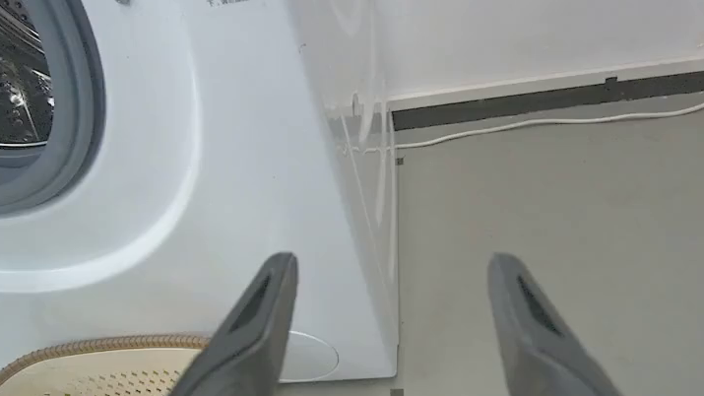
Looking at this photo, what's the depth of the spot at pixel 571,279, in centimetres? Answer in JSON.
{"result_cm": 62.1}
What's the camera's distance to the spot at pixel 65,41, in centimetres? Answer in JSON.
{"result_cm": 31.6}
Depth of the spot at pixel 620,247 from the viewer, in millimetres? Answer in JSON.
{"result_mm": 641}
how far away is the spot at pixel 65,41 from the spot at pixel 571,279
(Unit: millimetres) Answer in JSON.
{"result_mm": 597}
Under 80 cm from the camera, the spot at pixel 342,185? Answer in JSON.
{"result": true}
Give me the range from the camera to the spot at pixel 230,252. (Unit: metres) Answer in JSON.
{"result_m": 0.406}
